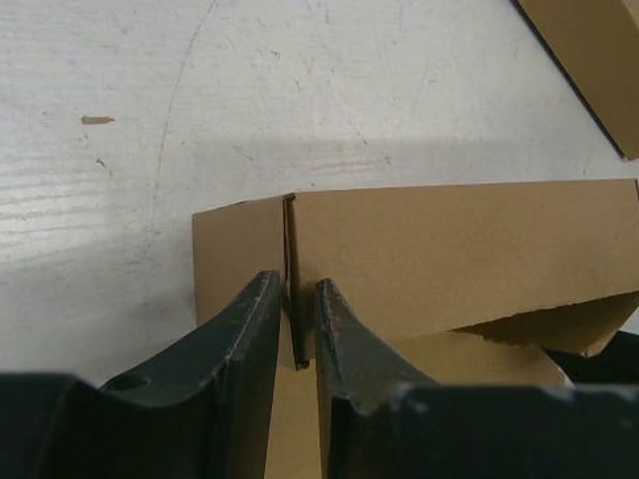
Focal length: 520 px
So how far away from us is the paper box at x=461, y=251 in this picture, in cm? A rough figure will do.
Depth: 18 centimeters.

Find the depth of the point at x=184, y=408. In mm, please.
That's 51 millimeters.

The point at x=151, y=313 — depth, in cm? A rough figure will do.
About 21 centimeters.

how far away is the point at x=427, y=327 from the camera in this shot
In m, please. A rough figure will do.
Roughly 0.17 meters from the viewpoint.

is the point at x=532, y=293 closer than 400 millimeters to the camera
Yes.

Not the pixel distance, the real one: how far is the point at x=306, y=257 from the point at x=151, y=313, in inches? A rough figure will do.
4 inches

